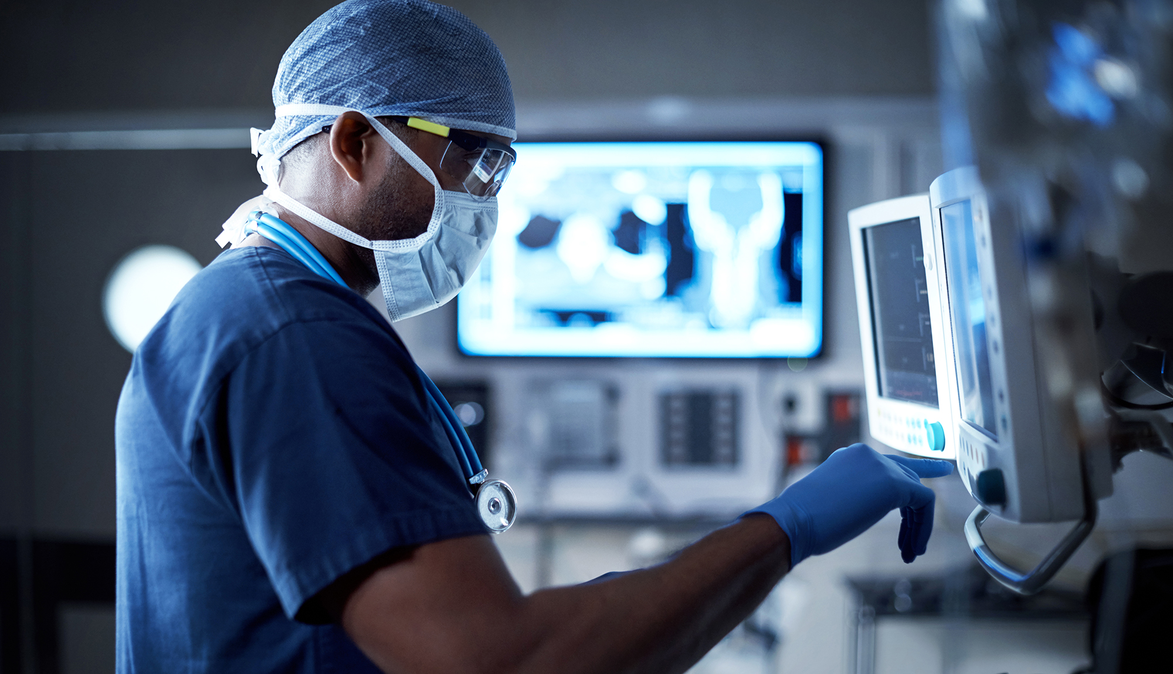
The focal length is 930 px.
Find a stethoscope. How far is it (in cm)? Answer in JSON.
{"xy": [465, 454], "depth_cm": 95.1}
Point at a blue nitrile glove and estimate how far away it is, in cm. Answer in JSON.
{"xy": [857, 500], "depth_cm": 93.3}
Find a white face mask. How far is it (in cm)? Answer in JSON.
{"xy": [399, 258], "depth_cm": 100.1}
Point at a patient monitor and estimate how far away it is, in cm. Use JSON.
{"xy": [1013, 379], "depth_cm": 75.1}
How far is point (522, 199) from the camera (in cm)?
229.1
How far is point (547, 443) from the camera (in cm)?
233.6
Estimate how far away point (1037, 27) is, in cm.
71.2
